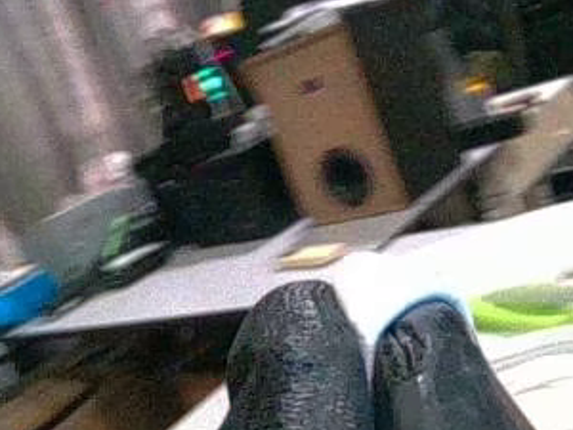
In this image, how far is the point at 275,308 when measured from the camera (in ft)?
0.278

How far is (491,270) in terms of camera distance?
51.2 centimetres

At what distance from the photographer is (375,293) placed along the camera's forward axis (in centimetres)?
8.6

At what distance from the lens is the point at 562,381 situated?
1.393 feet

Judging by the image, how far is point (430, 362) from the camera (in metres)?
0.074

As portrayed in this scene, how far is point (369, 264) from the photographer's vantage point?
0.091 metres

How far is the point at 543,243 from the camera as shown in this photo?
0.515 m

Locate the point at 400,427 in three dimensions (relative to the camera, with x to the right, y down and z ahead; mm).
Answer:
(10, 19, 68)

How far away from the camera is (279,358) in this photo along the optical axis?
7.4cm

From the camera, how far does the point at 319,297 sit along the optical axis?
8.6 centimetres
